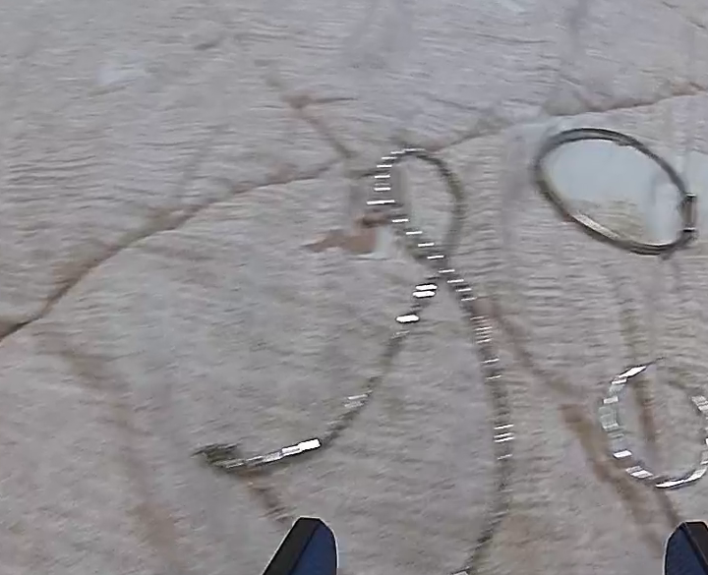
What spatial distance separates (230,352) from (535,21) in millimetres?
235

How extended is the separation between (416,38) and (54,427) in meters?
0.215

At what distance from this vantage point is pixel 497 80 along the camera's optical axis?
0.244 meters

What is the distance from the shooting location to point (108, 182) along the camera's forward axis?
0.191 metres

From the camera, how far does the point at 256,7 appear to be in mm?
280

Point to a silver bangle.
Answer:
[611,189]

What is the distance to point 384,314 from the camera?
0.166m

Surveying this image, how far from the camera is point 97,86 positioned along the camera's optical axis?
228 mm

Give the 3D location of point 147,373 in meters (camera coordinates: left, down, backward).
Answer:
(0.056, 0.021, -0.155)

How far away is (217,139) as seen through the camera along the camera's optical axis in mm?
206

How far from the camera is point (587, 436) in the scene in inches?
5.88

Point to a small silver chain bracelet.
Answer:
[659,426]

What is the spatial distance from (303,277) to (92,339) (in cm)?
6.3

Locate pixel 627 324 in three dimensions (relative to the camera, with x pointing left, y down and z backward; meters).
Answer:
(-0.083, 0.010, -0.171)

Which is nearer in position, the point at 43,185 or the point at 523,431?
the point at 523,431

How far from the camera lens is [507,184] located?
204mm

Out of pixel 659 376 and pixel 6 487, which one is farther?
pixel 659 376

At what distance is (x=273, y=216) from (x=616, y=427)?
0.117 meters

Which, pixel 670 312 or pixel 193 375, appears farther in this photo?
pixel 670 312

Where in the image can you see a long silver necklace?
(484, 334)
